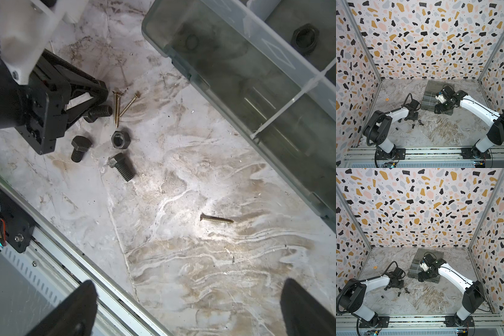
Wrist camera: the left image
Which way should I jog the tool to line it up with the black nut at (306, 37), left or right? right
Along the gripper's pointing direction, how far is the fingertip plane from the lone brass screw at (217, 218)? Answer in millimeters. 135 millimeters
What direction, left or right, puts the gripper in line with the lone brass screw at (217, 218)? right
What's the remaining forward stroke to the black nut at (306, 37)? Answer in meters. 0.157 meters
